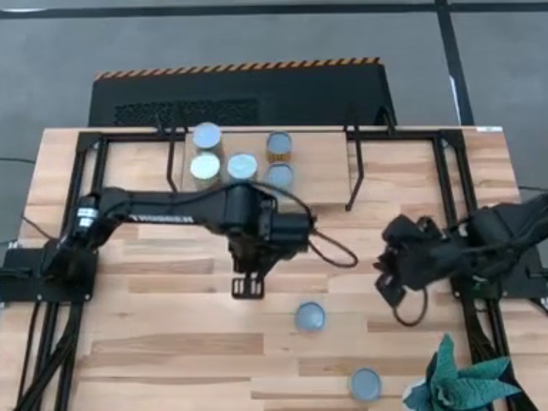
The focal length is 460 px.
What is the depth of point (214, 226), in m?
0.630
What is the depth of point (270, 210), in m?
0.677
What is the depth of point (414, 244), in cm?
75.2
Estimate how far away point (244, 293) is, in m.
0.761
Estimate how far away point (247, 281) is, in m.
0.768
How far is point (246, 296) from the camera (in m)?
0.760
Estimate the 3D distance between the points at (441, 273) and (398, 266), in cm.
13.2
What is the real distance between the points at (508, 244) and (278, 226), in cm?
32.2
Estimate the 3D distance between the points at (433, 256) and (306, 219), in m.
0.187
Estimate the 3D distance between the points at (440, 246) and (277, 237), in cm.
24.2
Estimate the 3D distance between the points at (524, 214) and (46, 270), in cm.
84.0
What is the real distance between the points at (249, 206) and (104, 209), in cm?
20.7
